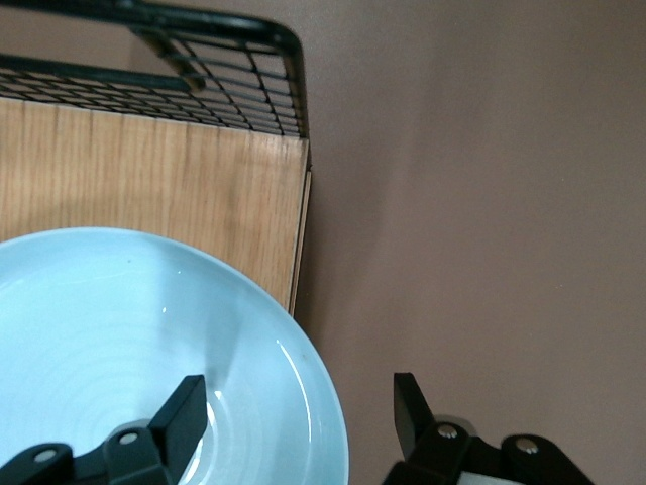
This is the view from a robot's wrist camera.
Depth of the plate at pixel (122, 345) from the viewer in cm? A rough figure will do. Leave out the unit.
16
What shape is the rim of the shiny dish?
Round, like a circle
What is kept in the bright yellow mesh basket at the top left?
The mesh basket is black, not yellow, and no contents are visible.
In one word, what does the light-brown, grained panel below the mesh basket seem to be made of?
Wood
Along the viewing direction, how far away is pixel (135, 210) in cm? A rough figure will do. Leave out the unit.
16
